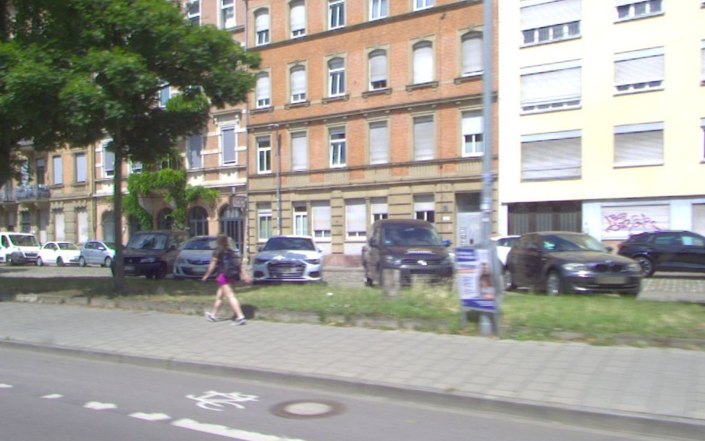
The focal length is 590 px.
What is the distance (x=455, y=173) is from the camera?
2690 centimetres

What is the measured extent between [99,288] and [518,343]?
39.9ft

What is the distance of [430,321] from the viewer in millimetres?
9116

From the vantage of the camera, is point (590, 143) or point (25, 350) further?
point (590, 143)

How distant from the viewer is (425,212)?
27.8m

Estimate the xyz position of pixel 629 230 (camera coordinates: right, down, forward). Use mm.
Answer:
(10881, 396, 23398)

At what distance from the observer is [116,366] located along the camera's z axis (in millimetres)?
8170

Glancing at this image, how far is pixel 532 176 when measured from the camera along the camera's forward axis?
995 inches

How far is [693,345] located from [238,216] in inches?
1119

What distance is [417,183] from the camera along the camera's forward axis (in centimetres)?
2777

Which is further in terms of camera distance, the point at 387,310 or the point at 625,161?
the point at 625,161

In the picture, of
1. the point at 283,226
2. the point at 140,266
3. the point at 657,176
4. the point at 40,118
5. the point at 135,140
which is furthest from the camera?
the point at 283,226

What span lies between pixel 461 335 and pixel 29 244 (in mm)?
37339

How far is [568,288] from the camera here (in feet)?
37.6

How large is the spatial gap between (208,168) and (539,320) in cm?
2834

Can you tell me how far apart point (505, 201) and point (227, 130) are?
16435 millimetres

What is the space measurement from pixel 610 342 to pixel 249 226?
87.4 ft

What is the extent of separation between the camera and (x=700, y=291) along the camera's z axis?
51.0ft

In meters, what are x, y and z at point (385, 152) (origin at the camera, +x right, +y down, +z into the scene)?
(1.59, -3.15, 28.91)

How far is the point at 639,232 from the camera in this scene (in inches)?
916

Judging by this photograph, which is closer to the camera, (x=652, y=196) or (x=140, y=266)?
(x=140, y=266)

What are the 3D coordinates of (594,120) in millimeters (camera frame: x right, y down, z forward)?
(9689, -3825, 24086)

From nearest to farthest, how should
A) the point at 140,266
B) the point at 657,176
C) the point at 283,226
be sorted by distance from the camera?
the point at 140,266
the point at 657,176
the point at 283,226
